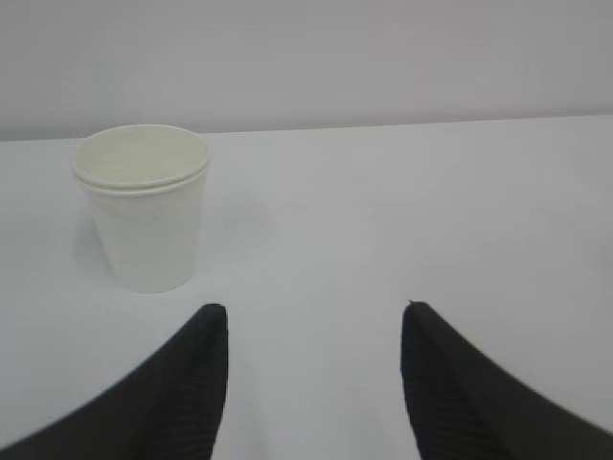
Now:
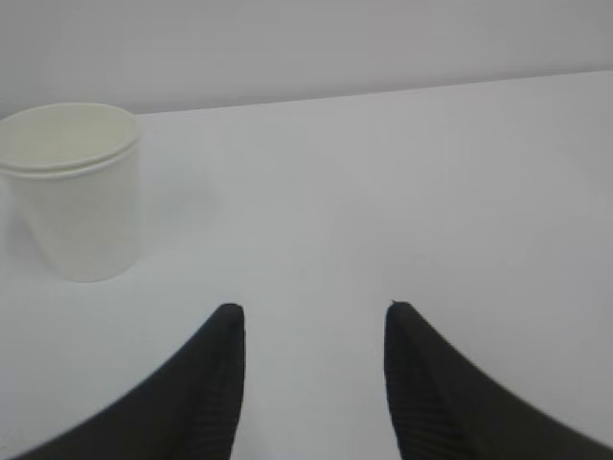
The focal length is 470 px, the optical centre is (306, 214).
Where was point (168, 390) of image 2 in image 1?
on the gripper
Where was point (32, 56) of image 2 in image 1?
[108, 76]
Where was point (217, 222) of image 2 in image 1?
[272, 245]
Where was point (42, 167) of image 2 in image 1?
[122, 185]
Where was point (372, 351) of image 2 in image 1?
hidden
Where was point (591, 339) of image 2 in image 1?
out of view
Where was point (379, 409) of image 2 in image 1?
hidden
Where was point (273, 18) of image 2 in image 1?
[335, 48]
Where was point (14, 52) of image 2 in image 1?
[93, 72]
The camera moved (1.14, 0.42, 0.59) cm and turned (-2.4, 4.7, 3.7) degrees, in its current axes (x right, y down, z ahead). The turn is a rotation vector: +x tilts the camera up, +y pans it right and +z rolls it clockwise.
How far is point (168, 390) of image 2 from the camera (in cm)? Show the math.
In image 1: it moves with the camera, so can't triangulate
Depth by eye ≈ 7.9 cm
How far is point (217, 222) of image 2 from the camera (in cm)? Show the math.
In image 1: (272, 245)
Lens distortion: small
With the camera's turn undone = (272, 245) rotated by (2.4, -4.7, -3.7) degrees = (235, 229)
Shift in x = 235 - 217 = 18 px
Pixels from centre = 235 - 306 = -71 px
Depth = (focal length × move right - pixels from centre × move ahead) / shift = (470 × 1.14 - (-71) × 0.59) / 18 = (535.8 - (-41.89)) / 18 = 577.69 / 18 = 32.1 cm
